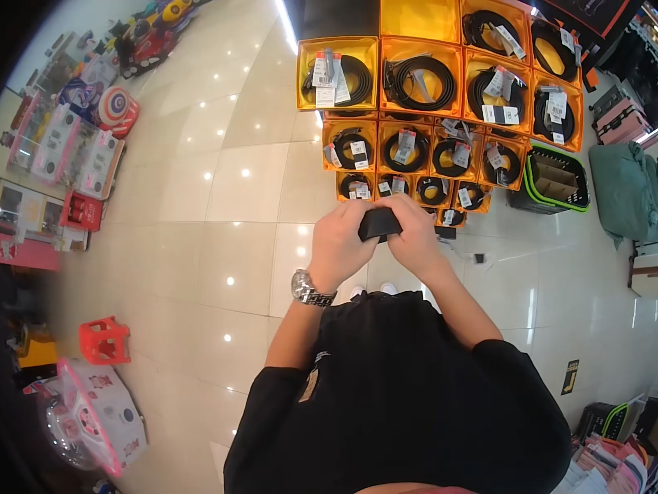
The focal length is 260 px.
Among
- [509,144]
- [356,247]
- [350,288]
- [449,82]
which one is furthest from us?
[350,288]

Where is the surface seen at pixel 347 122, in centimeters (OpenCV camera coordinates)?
(4.4, -34.3, 63.8)

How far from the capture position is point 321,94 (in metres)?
0.406

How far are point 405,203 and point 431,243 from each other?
0.220 feet

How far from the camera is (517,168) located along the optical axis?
576 mm

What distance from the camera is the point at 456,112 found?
0.368 meters

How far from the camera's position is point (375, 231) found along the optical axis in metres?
0.329

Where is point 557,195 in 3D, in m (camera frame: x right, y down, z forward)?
(1.365, -0.336, 1.048)

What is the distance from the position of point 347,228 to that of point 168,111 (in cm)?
294.4

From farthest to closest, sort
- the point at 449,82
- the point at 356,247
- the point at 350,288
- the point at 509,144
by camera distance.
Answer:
the point at 350,288
the point at 509,144
the point at 449,82
the point at 356,247

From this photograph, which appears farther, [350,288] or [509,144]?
[350,288]

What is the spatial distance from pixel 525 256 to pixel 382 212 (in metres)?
1.628

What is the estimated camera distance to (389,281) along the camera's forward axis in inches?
57.02

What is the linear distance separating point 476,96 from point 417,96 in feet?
0.378

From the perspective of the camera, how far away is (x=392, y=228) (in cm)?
33.3

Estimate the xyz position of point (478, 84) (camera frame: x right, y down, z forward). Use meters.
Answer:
(0.266, -0.309, 0.339)

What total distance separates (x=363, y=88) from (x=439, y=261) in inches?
12.89

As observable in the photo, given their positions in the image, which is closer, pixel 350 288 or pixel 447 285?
pixel 447 285

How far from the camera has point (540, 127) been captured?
1.091ft

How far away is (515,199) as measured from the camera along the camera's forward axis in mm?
1291

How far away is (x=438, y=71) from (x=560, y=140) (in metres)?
0.291

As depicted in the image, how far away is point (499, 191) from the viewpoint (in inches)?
54.30

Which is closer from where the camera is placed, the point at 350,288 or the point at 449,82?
the point at 449,82
